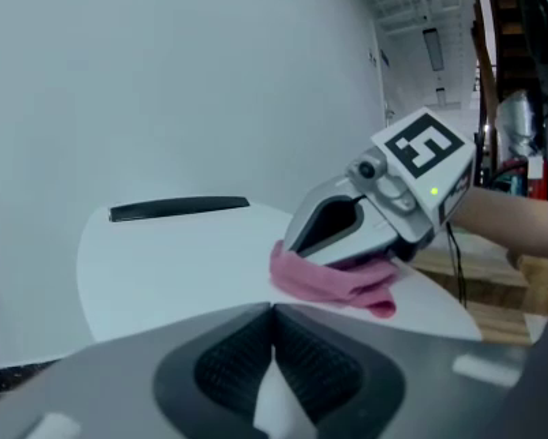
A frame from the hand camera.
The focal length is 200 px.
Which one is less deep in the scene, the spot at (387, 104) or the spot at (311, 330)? The spot at (311, 330).
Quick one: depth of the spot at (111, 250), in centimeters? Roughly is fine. ~22 centimetres.
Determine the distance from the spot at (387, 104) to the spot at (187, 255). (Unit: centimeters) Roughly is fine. ~259 centimetres.
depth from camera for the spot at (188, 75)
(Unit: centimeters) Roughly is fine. ~54 centimetres.
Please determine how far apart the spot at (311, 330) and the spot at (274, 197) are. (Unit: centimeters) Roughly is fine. ~82 centimetres.
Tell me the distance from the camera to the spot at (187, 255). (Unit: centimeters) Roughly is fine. ~23 centimetres.
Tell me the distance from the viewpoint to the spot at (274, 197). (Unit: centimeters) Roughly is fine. ~89 centimetres.
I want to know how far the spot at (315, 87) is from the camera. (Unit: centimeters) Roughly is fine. ~101 centimetres.
